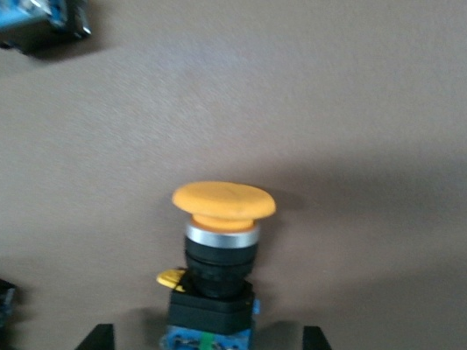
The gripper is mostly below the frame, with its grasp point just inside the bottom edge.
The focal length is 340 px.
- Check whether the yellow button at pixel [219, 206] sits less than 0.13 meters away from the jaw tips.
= yes
